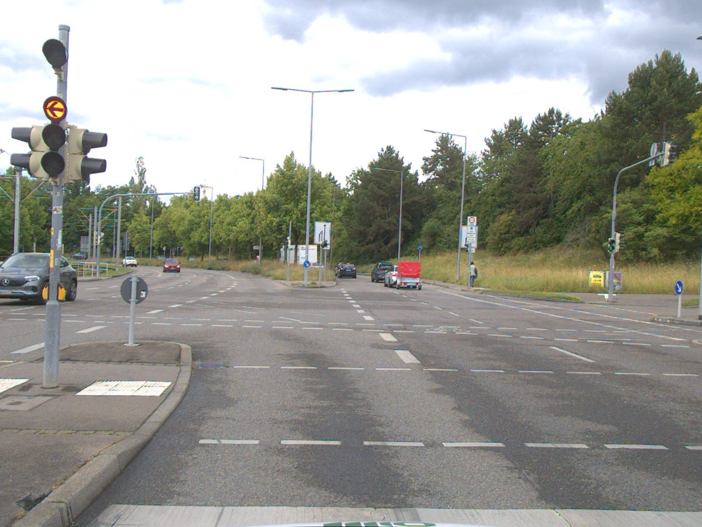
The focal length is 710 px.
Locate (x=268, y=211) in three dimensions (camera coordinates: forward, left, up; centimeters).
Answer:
(6164, 716, 428)

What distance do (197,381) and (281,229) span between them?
2093 inches

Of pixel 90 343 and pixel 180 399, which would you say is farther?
pixel 90 343

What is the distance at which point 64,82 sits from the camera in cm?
784

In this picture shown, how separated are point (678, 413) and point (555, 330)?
947 centimetres

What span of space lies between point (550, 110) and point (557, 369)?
64.7 metres

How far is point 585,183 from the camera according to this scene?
204 feet

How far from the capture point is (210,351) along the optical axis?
11.5 metres

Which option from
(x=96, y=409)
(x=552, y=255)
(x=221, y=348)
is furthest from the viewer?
(x=552, y=255)

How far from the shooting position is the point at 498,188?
7765cm

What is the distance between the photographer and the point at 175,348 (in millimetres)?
10935

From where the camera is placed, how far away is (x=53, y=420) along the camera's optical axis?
6484mm

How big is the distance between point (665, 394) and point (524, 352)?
12.6 ft

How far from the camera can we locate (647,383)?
9.40 metres

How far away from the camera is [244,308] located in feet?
76.4

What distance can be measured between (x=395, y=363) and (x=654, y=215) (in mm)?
44073

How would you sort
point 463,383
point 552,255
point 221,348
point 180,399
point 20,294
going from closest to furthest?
1. point 180,399
2. point 463,383
3. point 221,348
4. point 20,294
5. point 552,255

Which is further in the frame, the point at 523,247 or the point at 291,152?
the point at 523,247

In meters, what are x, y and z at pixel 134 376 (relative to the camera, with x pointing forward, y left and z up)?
(8.81, 2.70, -1.34)

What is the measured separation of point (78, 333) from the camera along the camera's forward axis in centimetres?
1378

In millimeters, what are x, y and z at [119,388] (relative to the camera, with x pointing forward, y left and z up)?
(8014, 2632, -1353)

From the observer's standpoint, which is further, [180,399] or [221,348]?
[221,348]

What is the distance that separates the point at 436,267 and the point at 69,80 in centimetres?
6055
